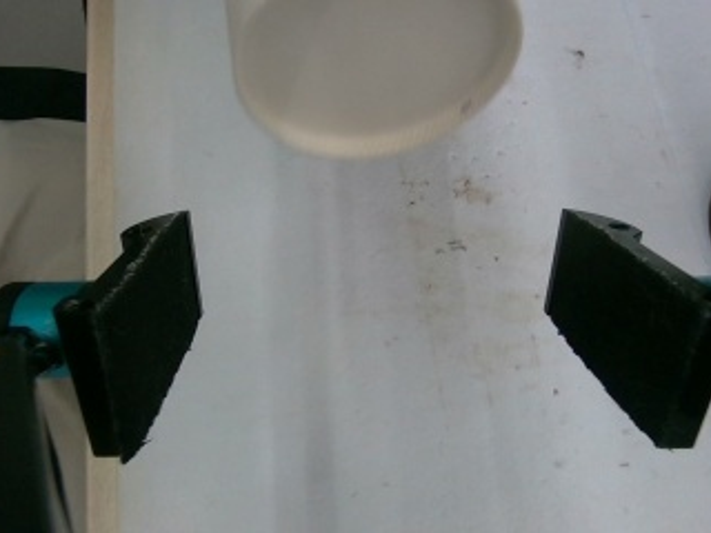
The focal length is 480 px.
When point (249, 218) and point (581, 318) are compared by distance to the camera, the closer is point (581, 318).
When point (194, 354) and point (421, 209) are compared by distance to the camera, the closer is point (194, 354).
When point (645, 320) and point (527, 389) are compared by distance to the camera, the closer is point (645, 320).
Looking through the camera, point (356, 285) is about 231 mm away.
